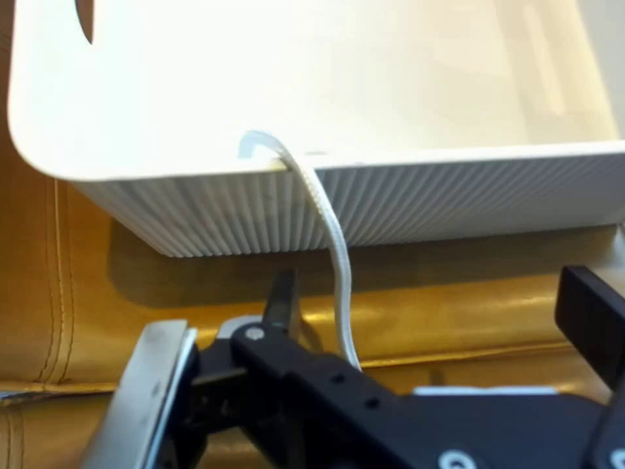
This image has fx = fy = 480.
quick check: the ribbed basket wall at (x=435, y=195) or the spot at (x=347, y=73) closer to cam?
the ribbed basket wall at (x=435, y=195)
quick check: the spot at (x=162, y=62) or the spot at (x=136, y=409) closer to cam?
the spot at (x=136, y=409)
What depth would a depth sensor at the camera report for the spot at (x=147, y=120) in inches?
around 13.5in
